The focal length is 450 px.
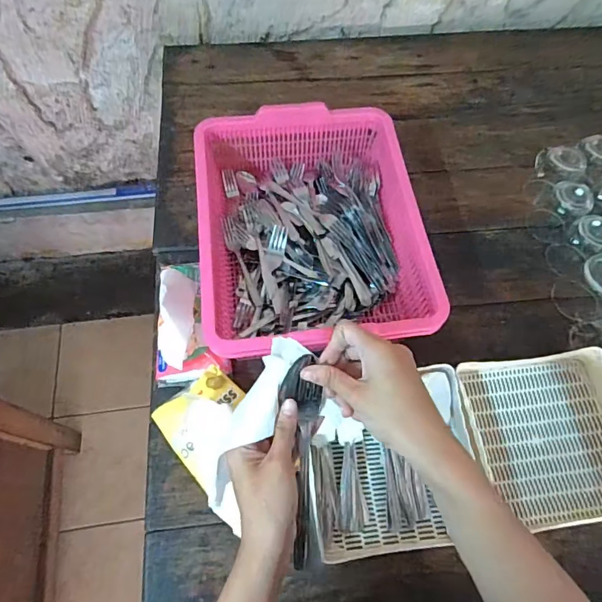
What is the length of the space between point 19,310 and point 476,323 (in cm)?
148.3

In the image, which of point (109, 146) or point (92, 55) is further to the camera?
point (109, 146)

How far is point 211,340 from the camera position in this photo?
1.839 feet

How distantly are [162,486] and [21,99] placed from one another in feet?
3.349

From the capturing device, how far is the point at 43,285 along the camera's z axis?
1.536m

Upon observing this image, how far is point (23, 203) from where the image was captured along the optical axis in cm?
136.1

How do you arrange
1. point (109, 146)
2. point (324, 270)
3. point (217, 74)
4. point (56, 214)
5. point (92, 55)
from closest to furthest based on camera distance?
point (324, 270) < point (217, 74) < point (92, 55) < point (109, 146) < point (56, 214)

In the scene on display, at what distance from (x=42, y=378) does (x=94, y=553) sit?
1.711 ft

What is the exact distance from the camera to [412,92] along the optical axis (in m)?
0.922

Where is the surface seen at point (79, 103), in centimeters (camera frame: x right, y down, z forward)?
(-55.6, -49.5, 113.4)

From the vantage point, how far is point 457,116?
0.882m

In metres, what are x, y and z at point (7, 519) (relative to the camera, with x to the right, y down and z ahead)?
(-0.591, 0.439, 0.911)

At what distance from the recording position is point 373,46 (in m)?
1.028

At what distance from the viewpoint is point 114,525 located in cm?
120.7

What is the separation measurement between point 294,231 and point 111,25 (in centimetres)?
68.6

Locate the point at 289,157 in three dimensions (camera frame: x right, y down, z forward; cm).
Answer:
(-1.8, -23.6, 74.6)

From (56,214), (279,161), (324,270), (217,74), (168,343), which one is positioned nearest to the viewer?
(168,343)

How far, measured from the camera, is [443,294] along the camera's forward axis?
579mm

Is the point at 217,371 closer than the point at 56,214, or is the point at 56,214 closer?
the point at 217,371

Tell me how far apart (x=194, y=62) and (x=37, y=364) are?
3.263ft

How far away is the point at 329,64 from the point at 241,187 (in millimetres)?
405

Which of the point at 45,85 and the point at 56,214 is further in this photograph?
the point at 56,214

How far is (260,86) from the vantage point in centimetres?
89.8
